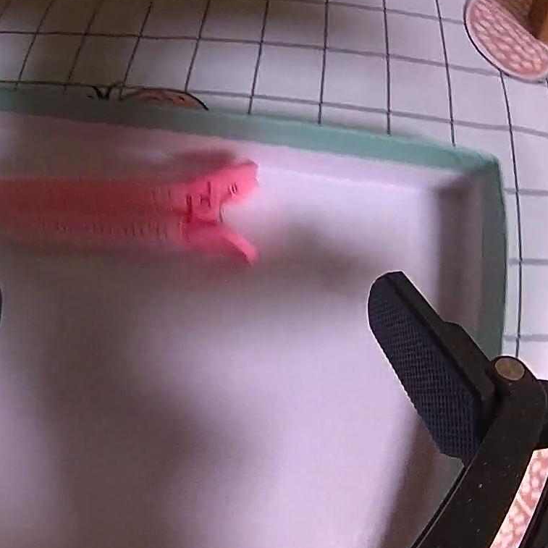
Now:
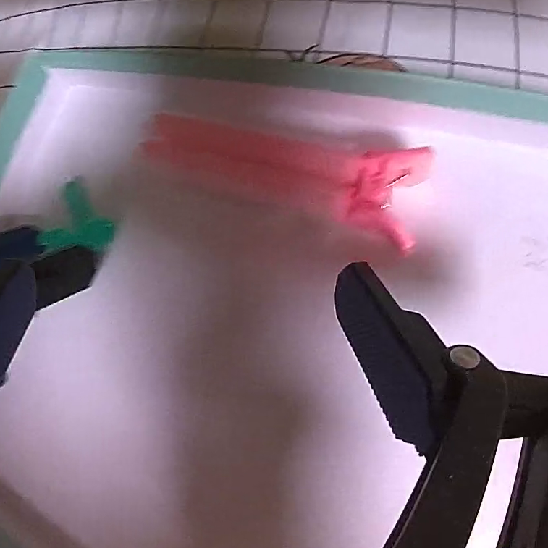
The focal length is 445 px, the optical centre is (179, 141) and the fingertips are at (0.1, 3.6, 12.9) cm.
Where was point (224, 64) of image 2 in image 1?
[37, 99]
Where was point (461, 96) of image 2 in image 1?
[260, 131]
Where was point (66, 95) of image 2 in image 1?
out of view
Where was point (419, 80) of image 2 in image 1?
[218, 116]
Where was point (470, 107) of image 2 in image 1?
[270, 141]
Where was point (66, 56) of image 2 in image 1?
out of view
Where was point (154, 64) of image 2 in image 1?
out of view
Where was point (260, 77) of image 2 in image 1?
[71, 113]
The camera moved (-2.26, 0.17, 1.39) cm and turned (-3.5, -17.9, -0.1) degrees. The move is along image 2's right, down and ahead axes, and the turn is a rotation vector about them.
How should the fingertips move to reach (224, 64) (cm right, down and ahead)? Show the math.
In image 1: (37, 99)
Lens distortion: too large to triangulate
Depth: about 17.1 cm
Right of the camera = (x - centre x) * depth / focal length = (224 - 179) * 17.1 / 445 = 1.7 cm
Down from the camera = (y - centre y) * depth / focal length = (64 - 141) * 17.1 / 445 = -3.0 cm
From the fingertips = (right, down, depth) - fingertips = (1.7, -3.0, 17.1) - (0.1, 3.6, 12.9) = (1.6, -6.6, 4.2) cm
Between the fingers? no
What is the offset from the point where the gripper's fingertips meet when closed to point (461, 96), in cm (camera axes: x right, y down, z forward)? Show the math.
In image 1: (260, 131)
Lens distortion: too large to triangulate
Depth: about 12.3 cm
Right of the camera: about 9.2 cm
Down from the camera: about -1.4 cm
From the fingertips = (right, down, depth) - fingertips = (9.2, -1.4, 12.3) - (0.1, 3.6, 12.9) = (9.1, -5.0, -0.6) cm
Between the fingers? no
